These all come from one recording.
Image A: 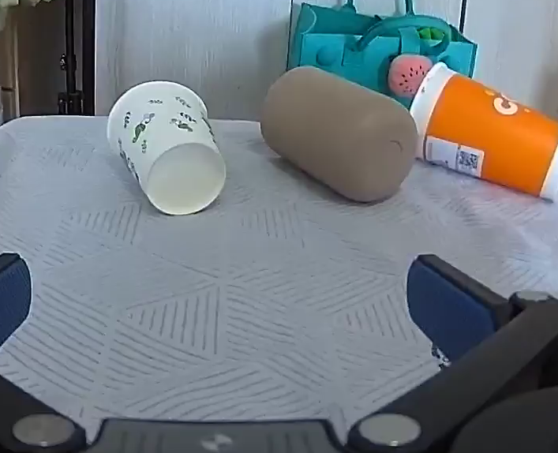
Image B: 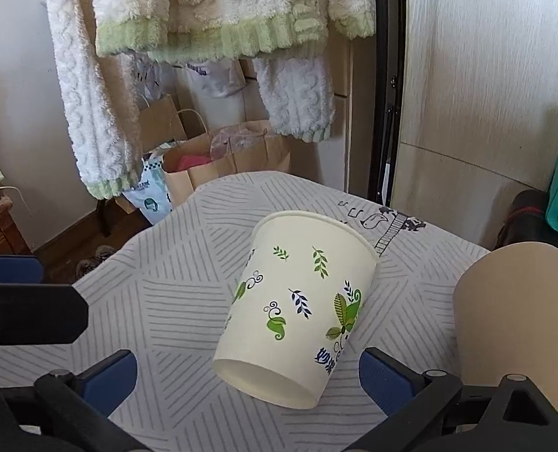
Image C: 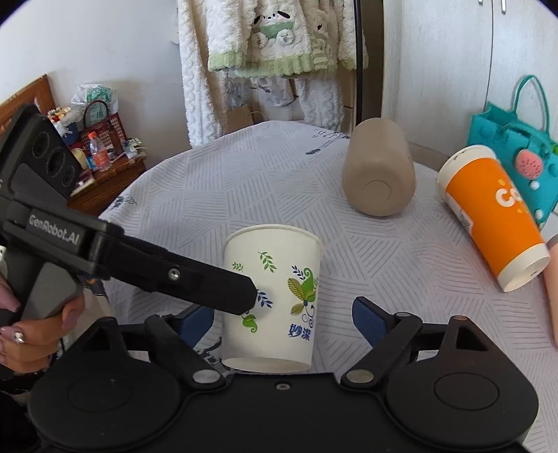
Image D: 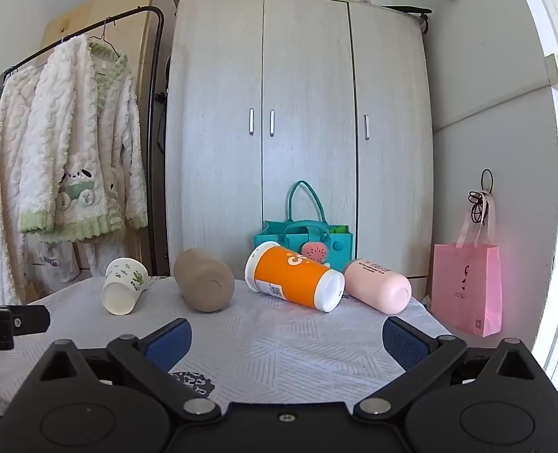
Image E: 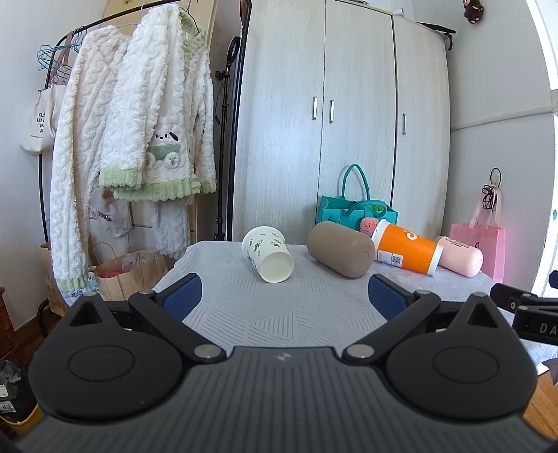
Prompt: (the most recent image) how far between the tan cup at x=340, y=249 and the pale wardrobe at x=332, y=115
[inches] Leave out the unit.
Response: 30.8

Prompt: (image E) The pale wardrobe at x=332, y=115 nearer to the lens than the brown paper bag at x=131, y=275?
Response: no

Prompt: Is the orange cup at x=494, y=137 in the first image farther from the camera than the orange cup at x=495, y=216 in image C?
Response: yes

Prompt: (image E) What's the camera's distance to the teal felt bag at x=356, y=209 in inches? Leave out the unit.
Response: 34.8

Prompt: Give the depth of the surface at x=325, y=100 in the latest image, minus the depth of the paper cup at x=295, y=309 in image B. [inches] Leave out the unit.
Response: 33.3

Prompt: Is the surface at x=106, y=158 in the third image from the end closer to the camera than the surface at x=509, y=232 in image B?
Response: no

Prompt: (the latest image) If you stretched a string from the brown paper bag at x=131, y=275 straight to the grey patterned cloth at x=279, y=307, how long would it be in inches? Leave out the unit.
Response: 29.4

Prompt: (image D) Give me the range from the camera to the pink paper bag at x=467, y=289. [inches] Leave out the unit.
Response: 30.2

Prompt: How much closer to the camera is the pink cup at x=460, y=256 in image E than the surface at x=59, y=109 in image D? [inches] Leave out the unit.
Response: 6.6

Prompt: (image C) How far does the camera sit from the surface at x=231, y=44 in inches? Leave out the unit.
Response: 18.6

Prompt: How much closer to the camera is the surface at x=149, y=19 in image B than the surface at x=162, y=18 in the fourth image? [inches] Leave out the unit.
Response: 13.0

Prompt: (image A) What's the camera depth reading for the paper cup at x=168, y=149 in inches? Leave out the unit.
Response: 13.5

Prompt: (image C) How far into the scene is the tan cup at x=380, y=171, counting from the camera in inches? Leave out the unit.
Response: 8.3

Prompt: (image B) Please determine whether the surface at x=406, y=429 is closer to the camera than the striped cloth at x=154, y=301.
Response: yes

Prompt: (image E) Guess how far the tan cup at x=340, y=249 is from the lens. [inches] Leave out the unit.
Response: 15.6

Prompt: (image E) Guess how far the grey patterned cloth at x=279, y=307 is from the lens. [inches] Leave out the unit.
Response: 12.0

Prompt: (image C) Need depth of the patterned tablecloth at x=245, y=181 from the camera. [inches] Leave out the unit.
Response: 12.6

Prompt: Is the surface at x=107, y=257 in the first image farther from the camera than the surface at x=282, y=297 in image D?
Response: no

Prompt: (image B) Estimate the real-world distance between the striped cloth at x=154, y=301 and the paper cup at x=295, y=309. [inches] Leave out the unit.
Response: 4.5

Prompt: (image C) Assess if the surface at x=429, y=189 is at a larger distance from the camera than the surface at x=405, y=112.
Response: no

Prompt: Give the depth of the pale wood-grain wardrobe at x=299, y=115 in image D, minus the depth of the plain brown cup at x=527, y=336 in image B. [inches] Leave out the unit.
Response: 36.0

